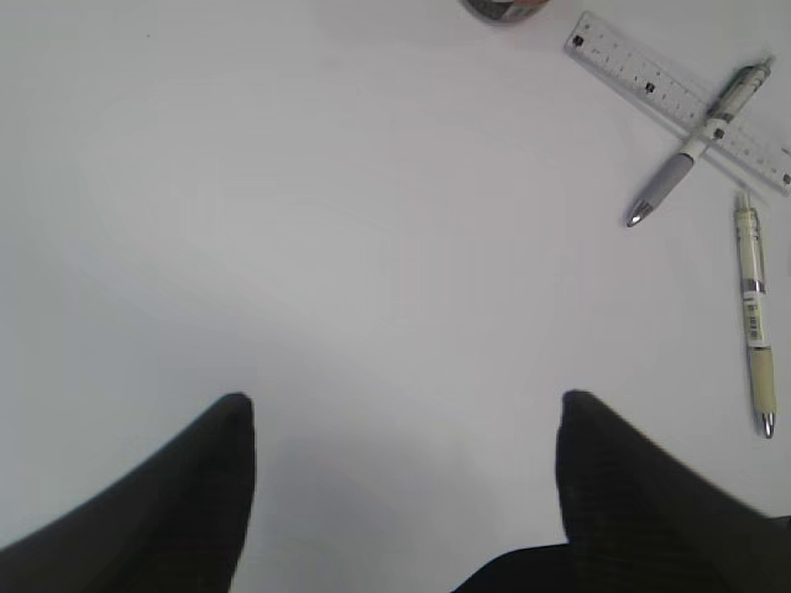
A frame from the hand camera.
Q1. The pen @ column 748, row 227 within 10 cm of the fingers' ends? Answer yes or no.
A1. No

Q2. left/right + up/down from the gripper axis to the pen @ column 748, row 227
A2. Right 20.1 cm, down 2.9 cm

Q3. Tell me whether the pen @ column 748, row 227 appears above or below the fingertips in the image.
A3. Above

